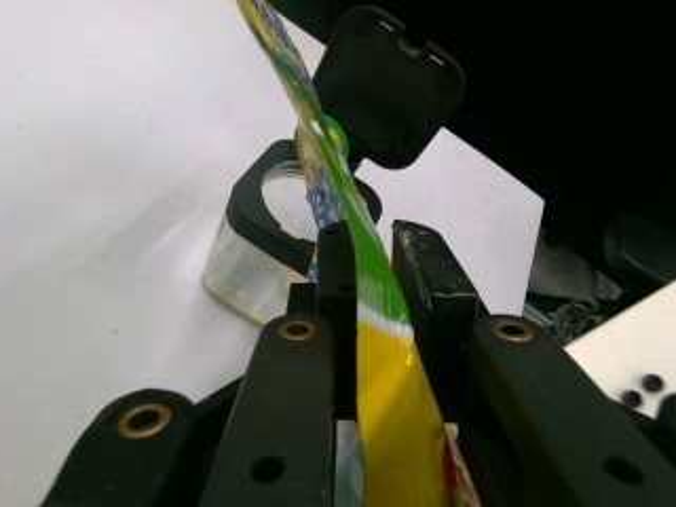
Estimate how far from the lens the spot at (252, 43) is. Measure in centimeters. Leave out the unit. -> 45
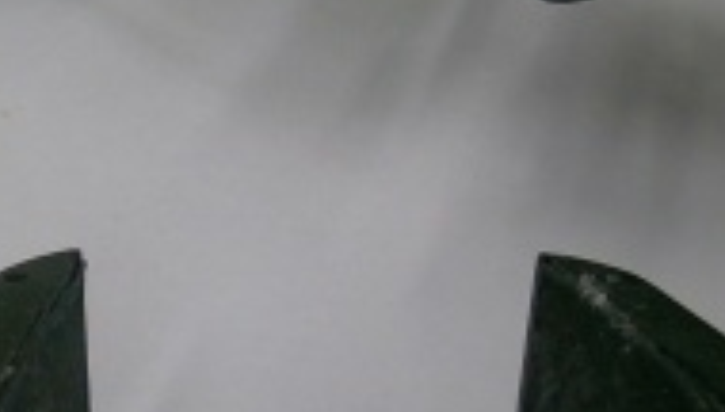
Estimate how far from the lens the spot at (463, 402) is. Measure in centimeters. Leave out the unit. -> 21
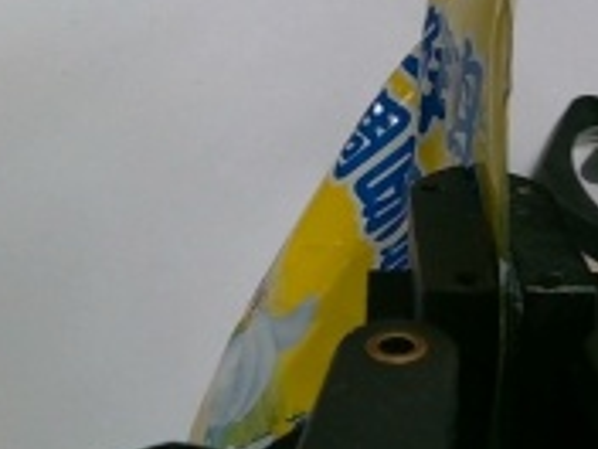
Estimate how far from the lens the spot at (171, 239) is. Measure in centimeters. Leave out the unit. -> 31
